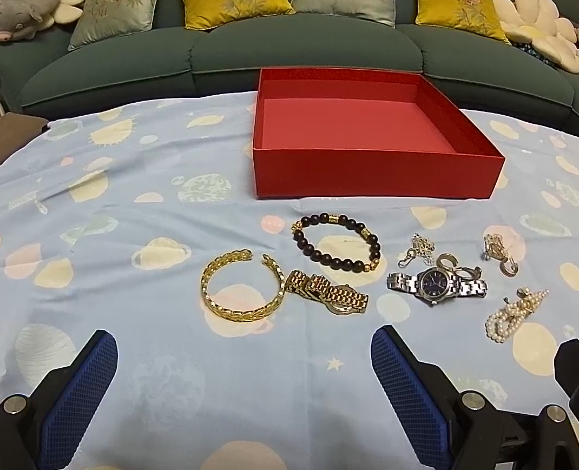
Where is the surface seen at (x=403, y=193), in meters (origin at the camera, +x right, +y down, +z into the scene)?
(0.105, -0.038, 0.294)

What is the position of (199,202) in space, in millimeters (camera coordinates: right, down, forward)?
(-79, -30, 290)

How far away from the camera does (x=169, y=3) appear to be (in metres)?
1.118

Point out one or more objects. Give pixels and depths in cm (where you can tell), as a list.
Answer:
- empty red box [375, 174]: 27.9 cm
- pearl bracelet [515, 315]
- green sofa [299, 58]: 86.5 cm
- gold watch [329, 293]: 21.7 cm
- gold bangle [242, 293]
- dark bead bracelet [337, 243]

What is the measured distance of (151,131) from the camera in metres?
0.404

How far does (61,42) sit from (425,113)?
4.838ft

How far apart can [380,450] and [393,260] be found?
138mm

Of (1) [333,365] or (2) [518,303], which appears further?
(2) [518,303]

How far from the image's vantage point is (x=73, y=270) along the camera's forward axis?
21.2cm

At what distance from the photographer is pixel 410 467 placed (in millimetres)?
139

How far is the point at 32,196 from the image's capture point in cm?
30.2

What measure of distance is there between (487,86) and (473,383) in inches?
40.66

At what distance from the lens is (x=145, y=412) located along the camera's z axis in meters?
0.158

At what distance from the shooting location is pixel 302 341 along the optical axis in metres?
0.198

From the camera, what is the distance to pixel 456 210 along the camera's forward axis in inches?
11.28

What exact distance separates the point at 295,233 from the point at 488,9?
1.481m

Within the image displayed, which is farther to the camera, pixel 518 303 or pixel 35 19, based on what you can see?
pixel 35 19
